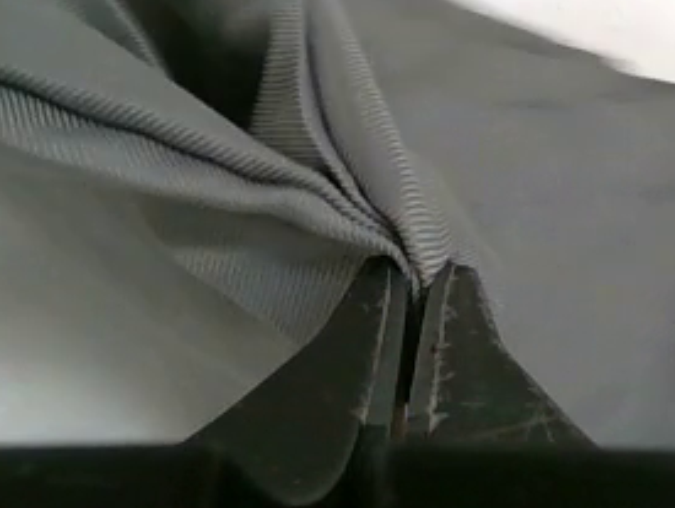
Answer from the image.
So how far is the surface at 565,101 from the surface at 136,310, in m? 0.202 m
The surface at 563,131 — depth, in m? 0.413 m
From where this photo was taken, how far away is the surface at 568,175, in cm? 41.2 cm
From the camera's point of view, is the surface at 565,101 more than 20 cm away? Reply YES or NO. YES
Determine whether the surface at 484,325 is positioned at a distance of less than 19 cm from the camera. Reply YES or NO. YES
